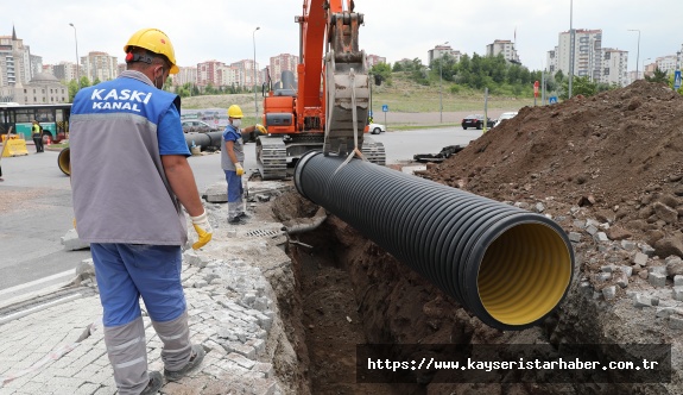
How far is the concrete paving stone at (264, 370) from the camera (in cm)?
344.6
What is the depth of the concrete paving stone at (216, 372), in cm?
338.3
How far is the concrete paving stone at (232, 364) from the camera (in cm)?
343.8
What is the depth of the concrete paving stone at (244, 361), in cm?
352.7
